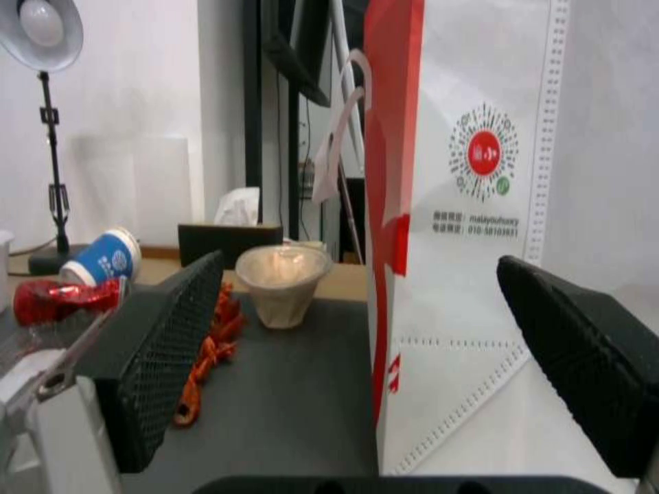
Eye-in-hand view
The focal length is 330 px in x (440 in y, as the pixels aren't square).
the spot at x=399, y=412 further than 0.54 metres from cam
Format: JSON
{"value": false}
